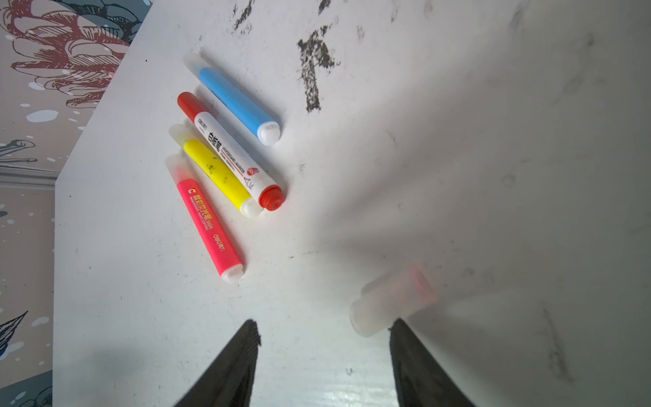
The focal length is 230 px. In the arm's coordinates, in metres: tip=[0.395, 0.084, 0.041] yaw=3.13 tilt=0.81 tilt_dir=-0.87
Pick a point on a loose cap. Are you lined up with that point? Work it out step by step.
Loose cap: at (391, 303)
Going straight down, the gripper lands at: (352, 310)
Gap right in the image ~ 0.020 m
Gap up in the image ~ 0.007 m
Image right, in the arm's axes = (cos(yaw), sin(yaw)) = (cos(3.13), sin(3.13)) = (-1.000, 0.012)
Image up, in the arm's axes = (-sin(yaw), cos(yaw)) = (-0.012, -1.000)
Move = gap right * image right + gap up * image up = 0.020 * (-1.000, 0.012) + 0.007 * (-0.012, -1.000) = (-0.020, -0.007) m
Target = tip + move = (0.395, 0.084) + (-0.020, -0.007) = (0.375, 0.077) m
Length of the move = sqrt((-0.020)**2 + (-0.007)**2) = 0.021 m
Lined up (within 0.02 m)? 0.021 >= 0.02, so no
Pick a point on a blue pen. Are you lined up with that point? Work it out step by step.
Blue pen: at (236, 102)
Going straight down, the gripper lands at: (352, 310)
Gap right in the image ~ -0.075 m
Gap up in the image ~ 0.119 m
Image right, in the arm's axes = (cos(yaw), sin(yaw)) = (cos(3.13), sin(3.13)) = (-1.000, 0.012)
Image up, in the arm's axes = (-sin(yaw), cos(yaw)) = (-0.012, -1.000)
Move = gap right * image right + gap up * image up = -0.075 * (-1.000, 0.012) + 0.119 * (-0.012, -1.000) = (0.074, -0.120) m
Target = tip + move = (0.395, 0.084) + (0.074, -0.120) = (0.469, -0.036) m
Length of the move = sqrt(0.074**2 + (-0.120)**2) = 0.141 m
Lined up (within 0.02 m)? 0.141 >= 0.02, so no
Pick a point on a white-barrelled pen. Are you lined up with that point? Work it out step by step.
White-barrelled pen: at (229, 151)
Going straight down, the gripper lands at: (352, 310)
Gap right in the image ~ -0.080 m
Gap up in the image ~ 0.088 m
Image right, in the arm's axes = (cos(yaw), sin(yaw)) = (cos(3.13), sin(3.13)) = (-1.000, 0.012)
Image up, in the arm's axes = (-sin(yaw), cos(yaw)) = (-0.012, -1.000)
Move = gap right * image right + gap up * image up = -0.080 * (-1.000, 0.012) + 0.088 * (-0.012, -1.000) = (0.079, -0.089) m
Target = tip + move = (0.395, 0.084) + (0.079, -0.089) = (0.474, -0.005) m
Length of the move = sqrt(0.079**2 + (-0.089)**2) = 0.119 m
Lined up (within 0.02 m)? 0.119 >= 0.02, so no
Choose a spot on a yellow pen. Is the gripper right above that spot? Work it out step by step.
Yellow pen: at (218, 172)
Going straight down, the gripper lands at: (352, 310)
Gap right in the image ~ -0.097 m
Gap up in the image ~ 0.077 m
Image right, in the arm's axes = (cos(yaw), sin(yaw)) = (cos(3.13), sin(3.13)) = (-1.000, 0.012)
Image up, in the arm's axes = (-sin(yaw), cos(yaw)) = (-0.012, -1.000)
Move = gap right * image right + gap up * image up = -0.097 * (-1.000, 0.012) + 0.077 * (-0.012, -1.000) = (0.096, -0.078) m
Target = tip + move = (0.395, 0.084) + (0.096, -0.078) = (0.491, 0.006) m
Length of the move = sqrt(0.096**2 + (-0.078)**2) = 0.124 m
Lined up (within 0.02 m)? 0.124 >= 0.02, so no
